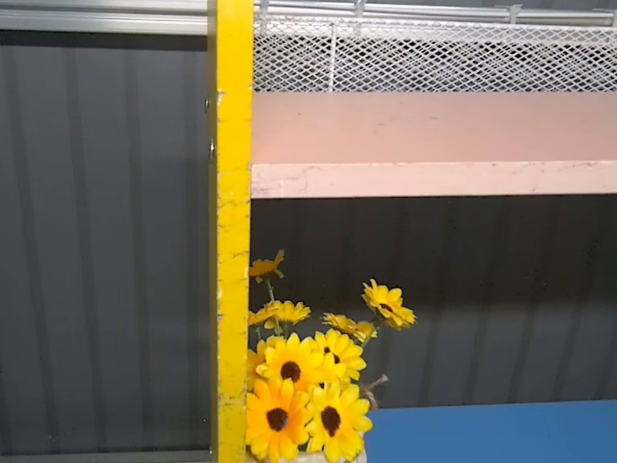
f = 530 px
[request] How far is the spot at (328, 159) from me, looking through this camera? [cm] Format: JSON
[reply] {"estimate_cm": 20.2}
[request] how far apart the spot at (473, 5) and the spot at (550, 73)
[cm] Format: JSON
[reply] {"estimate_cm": 12.9}
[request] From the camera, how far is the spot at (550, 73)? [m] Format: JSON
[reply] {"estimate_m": 0.432}
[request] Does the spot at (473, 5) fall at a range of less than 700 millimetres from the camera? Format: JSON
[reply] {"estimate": true}
